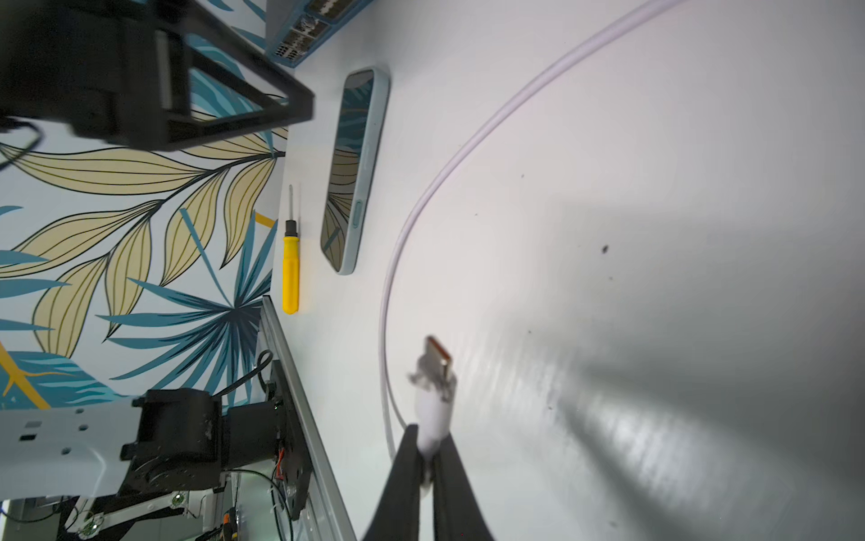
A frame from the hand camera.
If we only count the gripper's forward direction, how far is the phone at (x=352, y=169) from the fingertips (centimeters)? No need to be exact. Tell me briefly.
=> Looking down the gripper's axis, the fingertips are behind the phone at (x=352, y=169) by 18 centimeters.
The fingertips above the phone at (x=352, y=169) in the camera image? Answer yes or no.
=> No.
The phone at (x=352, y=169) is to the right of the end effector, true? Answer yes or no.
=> no
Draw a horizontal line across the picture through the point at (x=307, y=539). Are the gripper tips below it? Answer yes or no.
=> No.
